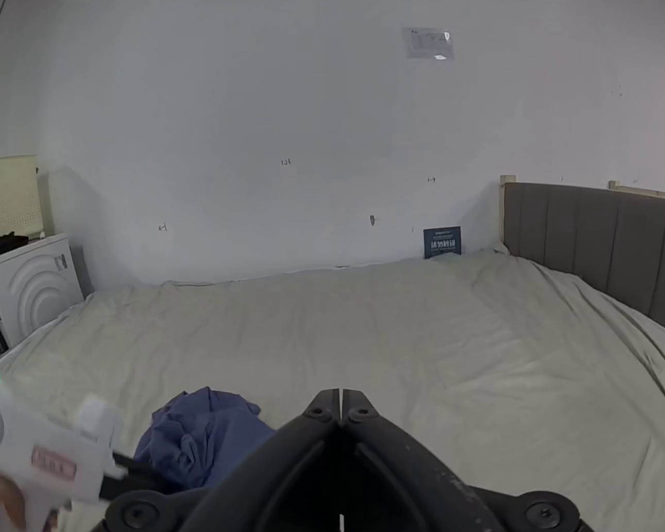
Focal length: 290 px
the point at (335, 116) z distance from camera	1.105 m
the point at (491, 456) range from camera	0.291 m
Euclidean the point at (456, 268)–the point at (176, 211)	1.212 m
